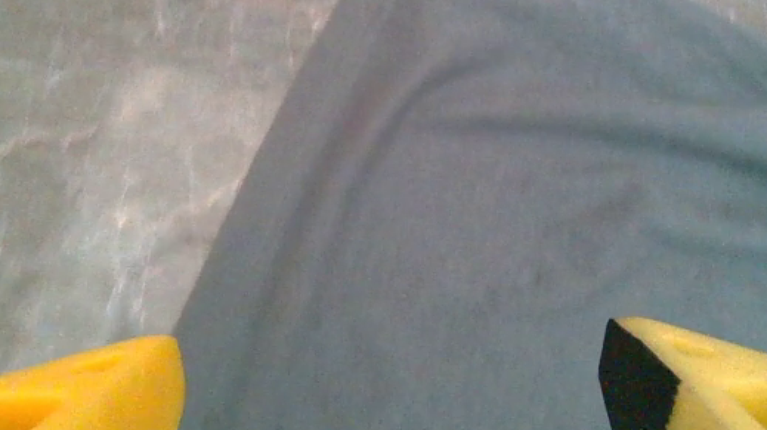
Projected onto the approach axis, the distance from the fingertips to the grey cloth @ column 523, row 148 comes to 0.144 m.
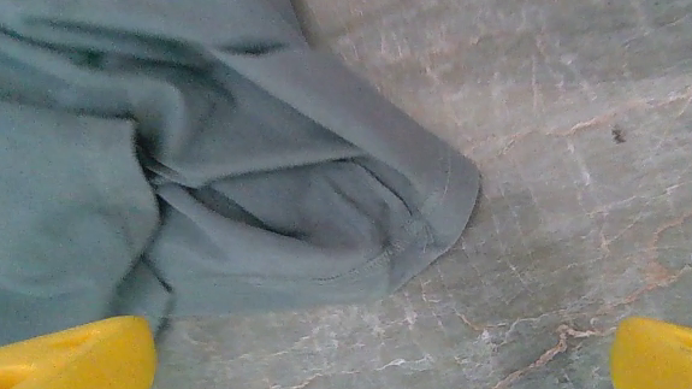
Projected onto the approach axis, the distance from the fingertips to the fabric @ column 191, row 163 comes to 0.133 m.
